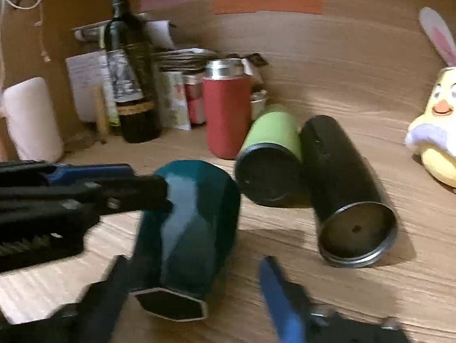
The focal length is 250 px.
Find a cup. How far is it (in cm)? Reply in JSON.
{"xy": [194, 226], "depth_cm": 13.0}
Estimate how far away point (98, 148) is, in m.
0.422
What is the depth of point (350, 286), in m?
0.151
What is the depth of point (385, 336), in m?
0.052
